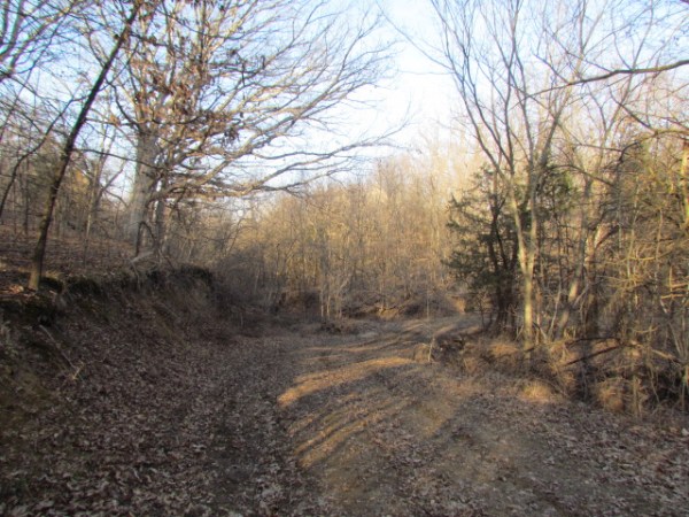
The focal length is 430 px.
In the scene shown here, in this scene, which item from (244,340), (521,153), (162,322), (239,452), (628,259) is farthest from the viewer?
(244,340)

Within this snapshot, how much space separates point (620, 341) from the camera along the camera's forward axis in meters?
10.1

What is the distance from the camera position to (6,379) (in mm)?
5453

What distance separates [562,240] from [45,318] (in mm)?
14207

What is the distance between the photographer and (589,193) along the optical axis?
12148 millimetres

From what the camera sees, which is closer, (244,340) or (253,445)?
(253,445)

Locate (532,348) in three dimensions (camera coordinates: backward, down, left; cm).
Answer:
(-1180, 247, -513)

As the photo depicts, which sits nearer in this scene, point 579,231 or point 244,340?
point 579,231

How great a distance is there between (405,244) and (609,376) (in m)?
24.7

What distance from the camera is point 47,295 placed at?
7688 mm

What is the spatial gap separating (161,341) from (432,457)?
25.1 ft

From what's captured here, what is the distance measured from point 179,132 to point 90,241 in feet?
17.9

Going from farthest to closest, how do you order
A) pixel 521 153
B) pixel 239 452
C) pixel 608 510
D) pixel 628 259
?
pixel 521 153 > pixel 628 259 > pixel 239 452 > pixel 608 510

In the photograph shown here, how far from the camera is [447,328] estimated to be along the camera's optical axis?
21.5m

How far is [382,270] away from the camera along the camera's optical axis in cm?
3478

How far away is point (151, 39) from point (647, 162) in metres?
8.99

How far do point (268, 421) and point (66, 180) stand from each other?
8.65m

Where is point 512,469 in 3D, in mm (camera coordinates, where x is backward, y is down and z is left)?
(-6312, 3084, -2462)

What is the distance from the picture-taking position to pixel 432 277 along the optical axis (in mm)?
32000

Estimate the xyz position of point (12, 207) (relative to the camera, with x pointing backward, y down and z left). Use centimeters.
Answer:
(-1353, -160, 1043)

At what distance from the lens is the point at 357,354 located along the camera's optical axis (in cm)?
1680

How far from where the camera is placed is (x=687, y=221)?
7844mm

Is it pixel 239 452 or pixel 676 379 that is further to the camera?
pixel 676 379
